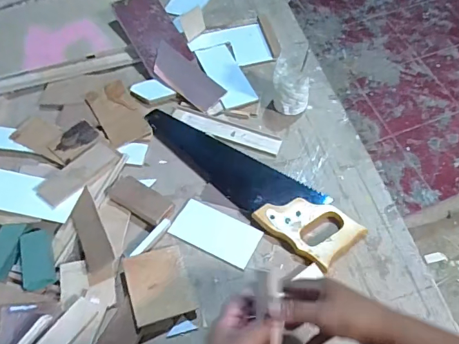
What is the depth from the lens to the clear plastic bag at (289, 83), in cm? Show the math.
Edge pixels: (293, 43), (293, 115)
Real size across the line of sight ≈ 12.7 cm
Apparent size = 115 − 43 = 72 px
Focal length ≈ 400 px
Distance from the camera = focal length × real size / apparent size = 400 × 12.7 / 72 = 70.6 cm
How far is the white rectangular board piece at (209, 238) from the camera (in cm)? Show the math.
Edge pixels: (177, 214), (254, 251)
Real size across the line of sight ≈ 13.0 cm
Apparent size = √((254 − 177)² + (251 − 214)²) = 85 px
Distance from the camera = focal length × real size / apparent size = 400 × 13.0 / 85 = 61.2 cm
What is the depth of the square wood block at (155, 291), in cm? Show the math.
Edge pixels: (147, 251), (168, 319)
Real size across the line of sight ≈ 9.8 cm
Apparent size = √((168 − 147)² + (319 − 251)²) = 71 px
Distance from the camera = focal length × real size / apparent size = 400 × 9.8 / 71 = 55.2 cm
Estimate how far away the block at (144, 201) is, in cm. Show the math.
Edge pixels: (113, 182), (166, 217)
Real size across the line of sight ≈ 9.7 cm
Apparent size = √((166 − 113)² + (217 − 182)²) = 64 px
Distance from the camera = focal length × real size / apparent size = 400 × 9.7 / 64 = 60.6 cm
